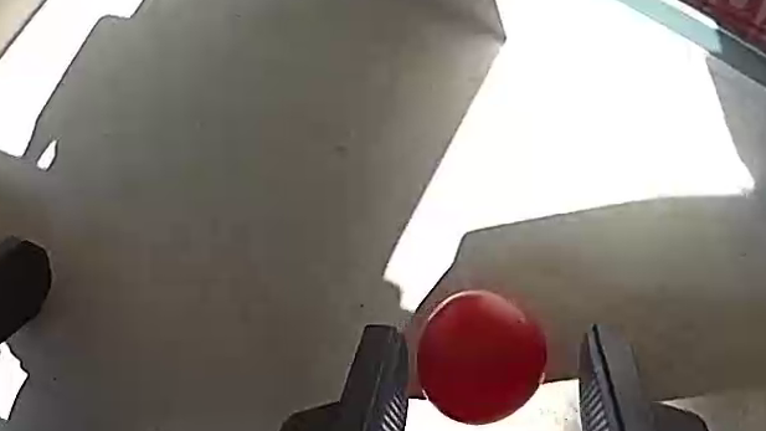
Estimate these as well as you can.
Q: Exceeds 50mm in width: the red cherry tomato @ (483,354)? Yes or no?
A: No
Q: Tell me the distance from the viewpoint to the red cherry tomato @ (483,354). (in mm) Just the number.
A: 115
